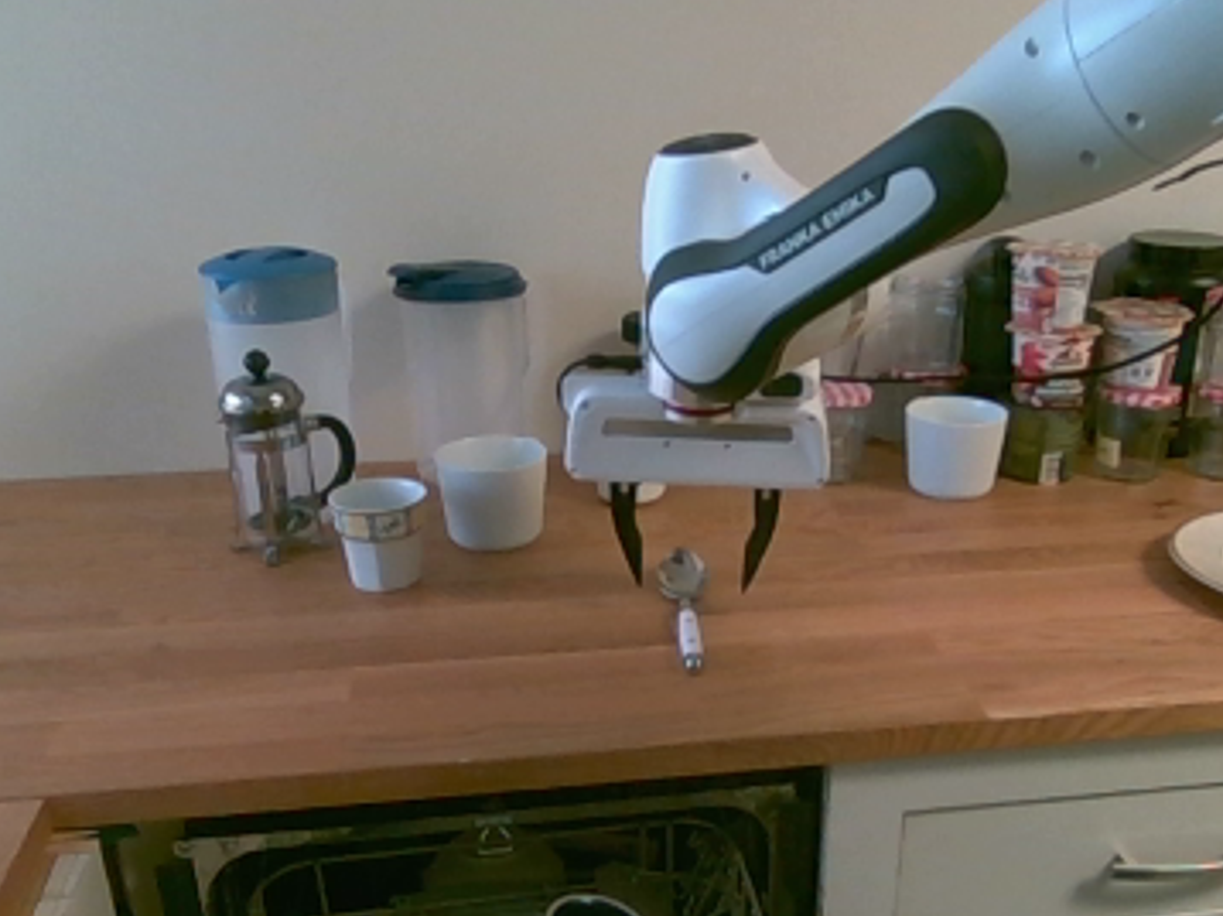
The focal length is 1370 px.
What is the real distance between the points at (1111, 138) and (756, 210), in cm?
26.6
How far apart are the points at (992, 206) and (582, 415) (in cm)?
38.4
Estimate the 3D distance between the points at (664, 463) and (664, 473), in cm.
0.9
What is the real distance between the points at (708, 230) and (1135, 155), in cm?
29.9
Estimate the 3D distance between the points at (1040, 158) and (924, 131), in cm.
6.1
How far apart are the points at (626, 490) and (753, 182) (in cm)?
26.3
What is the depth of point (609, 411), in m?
1.008
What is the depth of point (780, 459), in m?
1.018
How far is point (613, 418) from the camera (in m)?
1.013
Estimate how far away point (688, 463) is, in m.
1.026
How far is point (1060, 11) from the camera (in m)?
0.679
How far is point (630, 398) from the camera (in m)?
1.001
